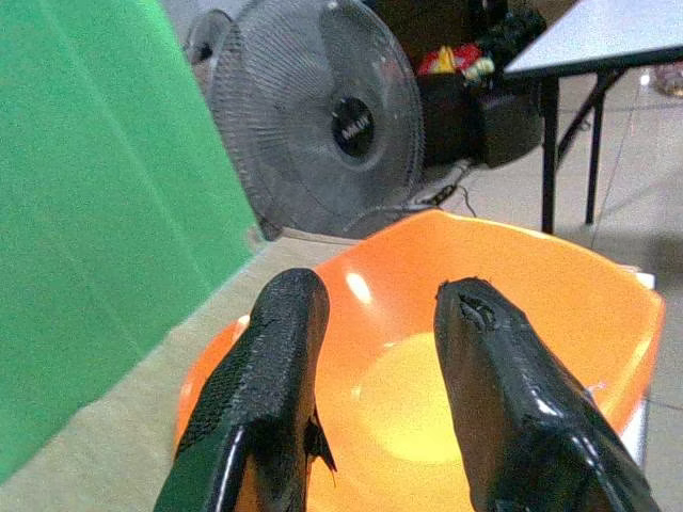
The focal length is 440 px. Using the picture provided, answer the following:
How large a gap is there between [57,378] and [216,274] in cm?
14.4

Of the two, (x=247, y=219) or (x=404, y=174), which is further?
(x=404, y=174)

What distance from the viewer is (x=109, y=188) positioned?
1.036ft

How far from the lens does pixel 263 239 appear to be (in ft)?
1.454

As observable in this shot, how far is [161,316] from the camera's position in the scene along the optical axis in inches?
14.22

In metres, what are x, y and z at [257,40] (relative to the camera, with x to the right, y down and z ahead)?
(-0.111, -0.290, 0.581)

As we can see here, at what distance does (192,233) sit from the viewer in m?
0.375

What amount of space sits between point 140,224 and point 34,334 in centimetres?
10.2

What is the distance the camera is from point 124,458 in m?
0.288

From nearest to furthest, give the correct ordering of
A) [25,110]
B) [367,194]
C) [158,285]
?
[25,110], [158,285], [367,194]

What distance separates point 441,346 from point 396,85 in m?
0.728

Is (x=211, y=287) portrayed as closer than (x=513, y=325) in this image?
No

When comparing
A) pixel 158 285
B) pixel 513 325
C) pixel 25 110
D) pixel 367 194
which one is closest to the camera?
pixel 513 325

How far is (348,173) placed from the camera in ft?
2.236

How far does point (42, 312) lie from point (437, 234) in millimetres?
264

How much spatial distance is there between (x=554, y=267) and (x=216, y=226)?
0.931 ft

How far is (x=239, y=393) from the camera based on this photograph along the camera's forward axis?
0.061 meters

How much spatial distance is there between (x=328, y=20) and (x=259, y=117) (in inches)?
7.47

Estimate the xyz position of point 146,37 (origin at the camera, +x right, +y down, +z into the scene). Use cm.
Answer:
(-14.4, -16.3, 32.3)

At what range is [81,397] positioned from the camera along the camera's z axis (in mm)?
320

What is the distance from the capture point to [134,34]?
0.316 meters

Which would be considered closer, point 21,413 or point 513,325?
point 513,325

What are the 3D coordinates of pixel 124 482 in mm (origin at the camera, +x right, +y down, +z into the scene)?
(-135, 141, 273)
